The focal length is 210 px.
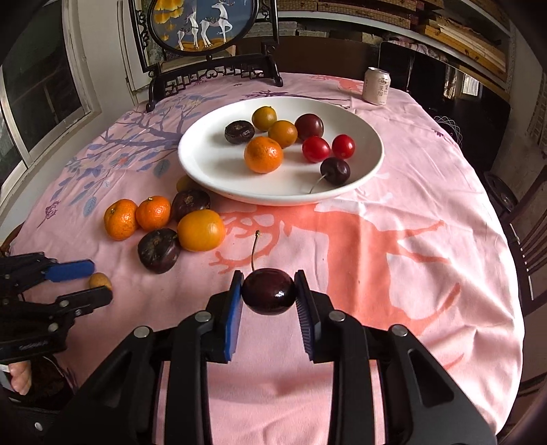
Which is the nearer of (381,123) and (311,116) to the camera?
(311,116)

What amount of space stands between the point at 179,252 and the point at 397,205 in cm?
21.9

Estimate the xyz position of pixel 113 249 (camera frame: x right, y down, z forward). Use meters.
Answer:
(-0.168, 0.027, 0.179)

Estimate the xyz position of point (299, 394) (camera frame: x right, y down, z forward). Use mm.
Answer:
(18, 107, 99)

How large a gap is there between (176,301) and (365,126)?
0.303 m

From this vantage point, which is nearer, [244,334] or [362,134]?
[244,334]

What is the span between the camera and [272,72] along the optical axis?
48.7 cm

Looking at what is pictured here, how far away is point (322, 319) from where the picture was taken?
0.074 m

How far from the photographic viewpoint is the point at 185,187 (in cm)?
20.6

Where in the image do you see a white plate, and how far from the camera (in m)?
(370, 164), 0.199 m

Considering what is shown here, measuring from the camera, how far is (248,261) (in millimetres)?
169

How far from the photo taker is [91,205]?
0.734 ft

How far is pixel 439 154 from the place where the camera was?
0.257 metres

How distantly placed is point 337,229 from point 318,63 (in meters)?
1.154

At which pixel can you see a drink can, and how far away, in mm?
(377, 85), 361 mm

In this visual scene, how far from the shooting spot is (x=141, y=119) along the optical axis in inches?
16.82

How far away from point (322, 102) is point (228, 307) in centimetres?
33.6

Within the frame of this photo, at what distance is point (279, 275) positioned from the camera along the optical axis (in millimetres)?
107

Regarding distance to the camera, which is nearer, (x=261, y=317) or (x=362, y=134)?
(x=261, y=317)

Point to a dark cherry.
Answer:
(268, 291)
